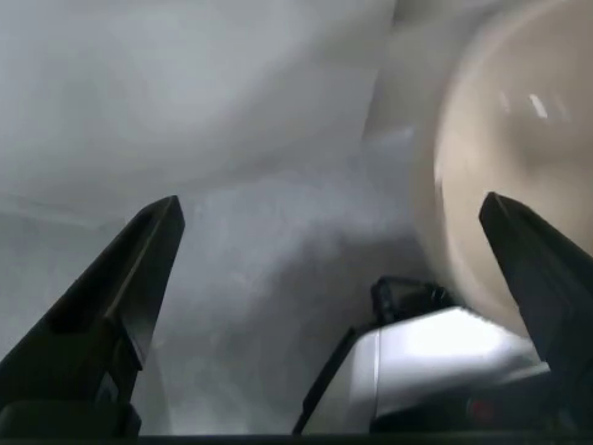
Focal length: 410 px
front-most of point <357, 347>, point <213, 66> ... point <213, 66>
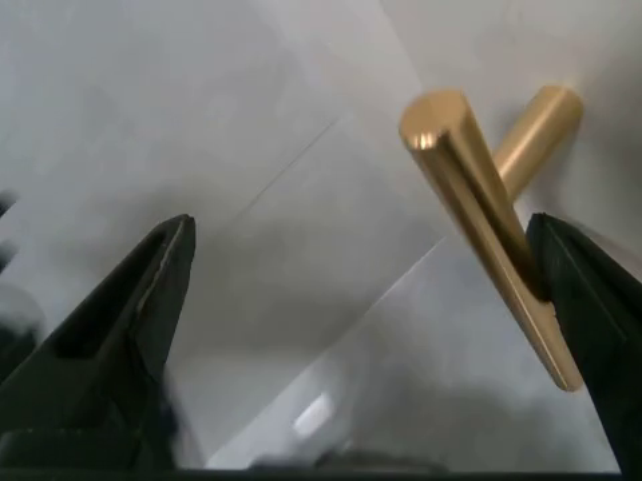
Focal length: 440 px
front-most of point <448, 319>, point <209, 182> ... point <209, 182>
